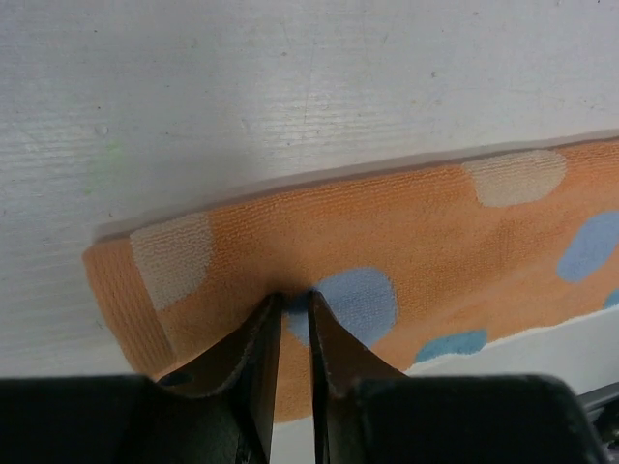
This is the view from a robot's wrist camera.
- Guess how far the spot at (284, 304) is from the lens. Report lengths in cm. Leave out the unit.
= 14.7
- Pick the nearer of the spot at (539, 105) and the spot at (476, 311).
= spot at (539, 105)
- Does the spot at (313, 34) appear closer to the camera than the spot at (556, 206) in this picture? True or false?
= True
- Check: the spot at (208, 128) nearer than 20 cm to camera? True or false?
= True
